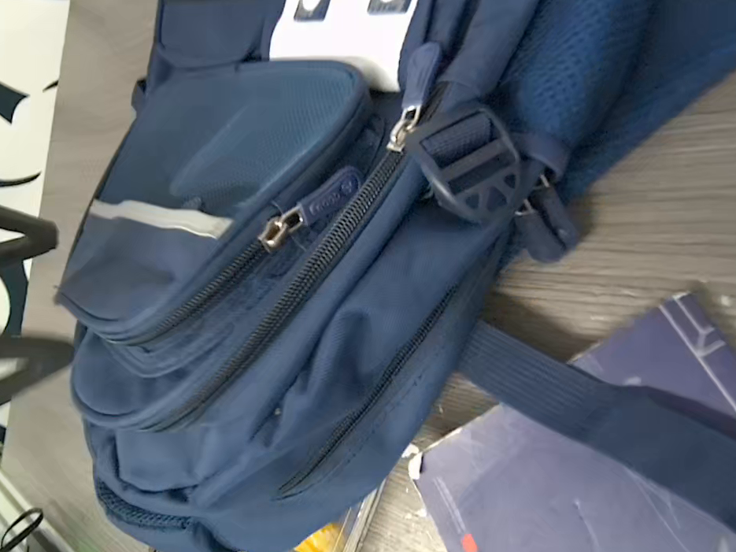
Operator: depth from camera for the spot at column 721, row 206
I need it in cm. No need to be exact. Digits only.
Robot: 20
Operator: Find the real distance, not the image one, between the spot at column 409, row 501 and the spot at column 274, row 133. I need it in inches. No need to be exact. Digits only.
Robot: 7
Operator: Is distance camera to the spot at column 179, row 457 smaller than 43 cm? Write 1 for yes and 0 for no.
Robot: 1
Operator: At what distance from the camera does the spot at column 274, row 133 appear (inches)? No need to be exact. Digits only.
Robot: 9
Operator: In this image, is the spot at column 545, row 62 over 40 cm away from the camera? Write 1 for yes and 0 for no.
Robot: 0
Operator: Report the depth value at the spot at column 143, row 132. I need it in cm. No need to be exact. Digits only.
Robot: 30
